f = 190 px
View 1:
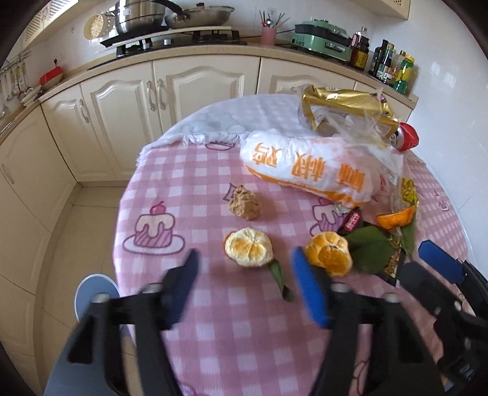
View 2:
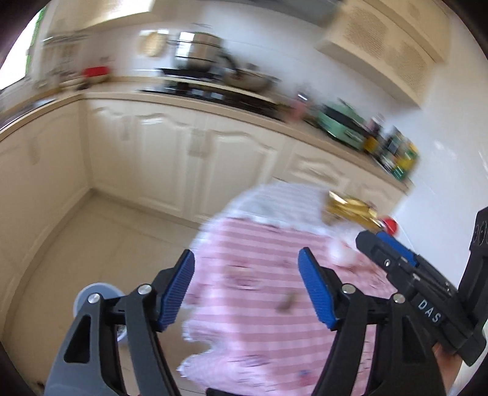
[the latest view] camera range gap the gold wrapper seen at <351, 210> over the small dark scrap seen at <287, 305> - 0.130m
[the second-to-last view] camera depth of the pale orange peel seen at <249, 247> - 0.134m
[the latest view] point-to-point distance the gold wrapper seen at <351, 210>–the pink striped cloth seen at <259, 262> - 0.238m
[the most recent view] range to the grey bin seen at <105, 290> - 0.516m
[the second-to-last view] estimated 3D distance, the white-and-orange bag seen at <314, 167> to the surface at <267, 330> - 0.124m
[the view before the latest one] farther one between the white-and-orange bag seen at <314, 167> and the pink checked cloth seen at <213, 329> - The white-and-orange bag
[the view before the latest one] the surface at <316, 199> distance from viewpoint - 0.180m
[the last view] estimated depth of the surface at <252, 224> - 0.353m
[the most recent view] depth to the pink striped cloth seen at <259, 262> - 0.289m
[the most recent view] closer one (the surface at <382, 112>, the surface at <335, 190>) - The surface at <335, 190>
